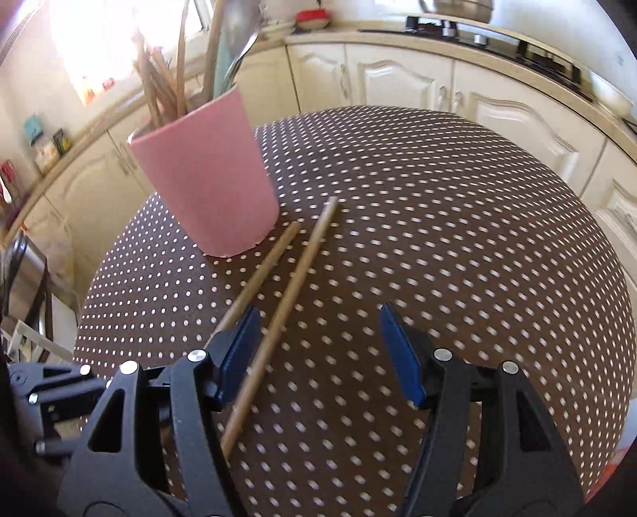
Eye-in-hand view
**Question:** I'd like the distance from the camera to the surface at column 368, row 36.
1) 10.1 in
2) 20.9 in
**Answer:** 2)

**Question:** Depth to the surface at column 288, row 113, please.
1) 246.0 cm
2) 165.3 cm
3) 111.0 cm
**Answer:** 3)

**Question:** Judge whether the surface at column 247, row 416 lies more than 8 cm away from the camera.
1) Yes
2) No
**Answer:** 1)

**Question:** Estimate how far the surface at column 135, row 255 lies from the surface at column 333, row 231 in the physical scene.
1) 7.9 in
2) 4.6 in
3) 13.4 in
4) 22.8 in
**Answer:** 1)

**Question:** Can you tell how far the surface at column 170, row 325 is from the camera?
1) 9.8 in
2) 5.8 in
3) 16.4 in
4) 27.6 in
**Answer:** 2)

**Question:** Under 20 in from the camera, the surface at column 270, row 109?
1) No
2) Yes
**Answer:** 1)

